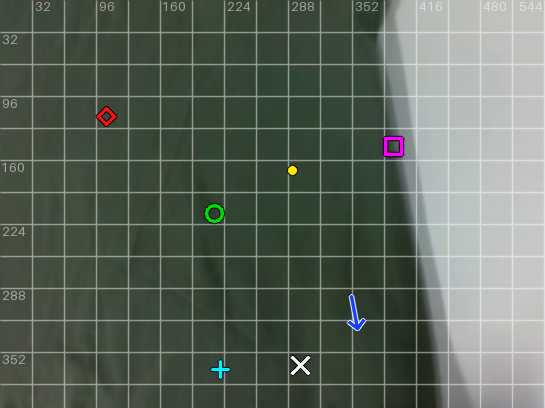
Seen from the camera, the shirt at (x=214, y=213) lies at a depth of 270 millimetres.
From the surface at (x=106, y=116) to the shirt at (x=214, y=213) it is 121 millimetres.
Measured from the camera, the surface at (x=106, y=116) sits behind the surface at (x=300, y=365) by 111 millimetres.
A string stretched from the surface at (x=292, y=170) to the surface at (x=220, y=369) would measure 102 millimetres.
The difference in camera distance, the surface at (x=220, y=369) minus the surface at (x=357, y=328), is 35 millimetres.
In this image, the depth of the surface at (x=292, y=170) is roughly 246 millimetres.
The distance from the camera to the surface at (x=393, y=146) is 221 millimetres.
